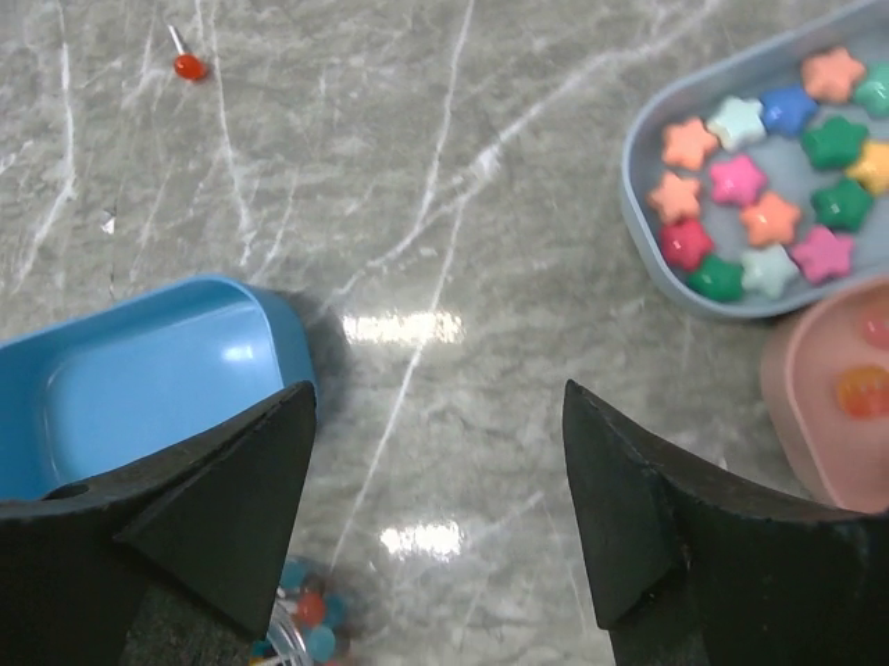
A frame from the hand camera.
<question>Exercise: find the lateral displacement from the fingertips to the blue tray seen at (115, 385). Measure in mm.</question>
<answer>Roughly 193 mm left for the blue tray seen at (115, 385).</answer>
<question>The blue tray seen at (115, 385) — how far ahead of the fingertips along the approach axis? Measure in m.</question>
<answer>The blue tray seen at (115, 385) is 0.094 m ahead.</answer>
